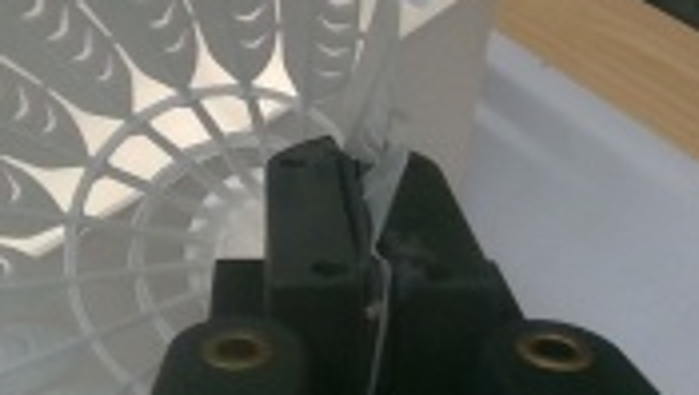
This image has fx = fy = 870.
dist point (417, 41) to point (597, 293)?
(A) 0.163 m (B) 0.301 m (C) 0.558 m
(A)
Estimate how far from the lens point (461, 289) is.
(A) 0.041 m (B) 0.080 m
(B)
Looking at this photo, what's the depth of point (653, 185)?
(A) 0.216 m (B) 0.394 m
(B)
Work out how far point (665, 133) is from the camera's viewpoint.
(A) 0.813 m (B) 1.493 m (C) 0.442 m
(C)
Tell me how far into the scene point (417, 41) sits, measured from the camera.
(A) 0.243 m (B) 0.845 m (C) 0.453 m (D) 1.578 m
(A)
